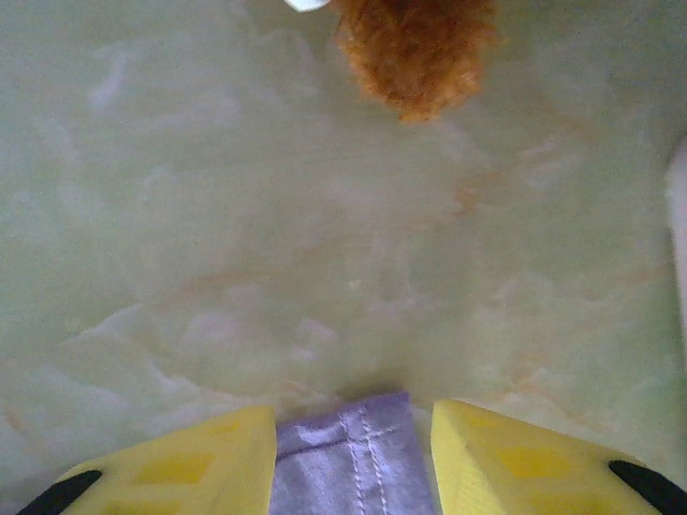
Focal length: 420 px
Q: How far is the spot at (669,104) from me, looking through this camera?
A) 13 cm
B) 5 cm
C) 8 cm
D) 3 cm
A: A) 13 cm
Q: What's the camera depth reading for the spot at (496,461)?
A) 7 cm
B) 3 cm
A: A) 7 cm
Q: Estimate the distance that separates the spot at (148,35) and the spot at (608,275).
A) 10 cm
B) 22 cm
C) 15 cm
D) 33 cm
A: C) 15 cm
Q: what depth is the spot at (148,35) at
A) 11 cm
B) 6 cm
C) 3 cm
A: A) 11 cm
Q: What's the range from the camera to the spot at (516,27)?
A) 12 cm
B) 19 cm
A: A) 12 cm
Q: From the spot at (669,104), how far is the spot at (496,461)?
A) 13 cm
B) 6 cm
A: A) 13 cm
